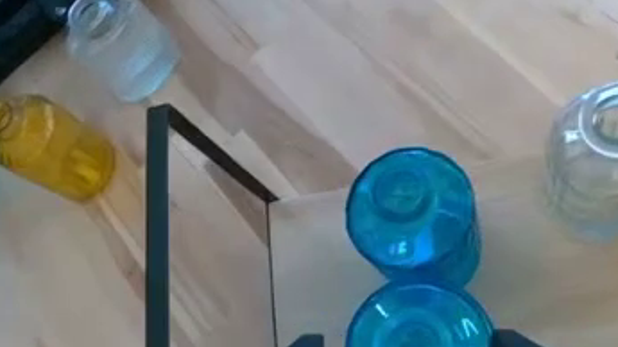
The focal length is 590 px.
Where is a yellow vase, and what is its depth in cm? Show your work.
Position in the image: (45, 143)
Opposite edges: (26, 177), (64, 108)
Span in pixels = sqrt((64 - 26)^2 + (177 - 108)^2) = 79 px
Physical span ≈ 5.9 cm
Distance from the camera = focal length * physical span / span in pixels = 590 * 5.9 / 79 = 44.1 cm
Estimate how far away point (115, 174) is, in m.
0.487
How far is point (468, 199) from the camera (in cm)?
27.2
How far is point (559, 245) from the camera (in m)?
0.340
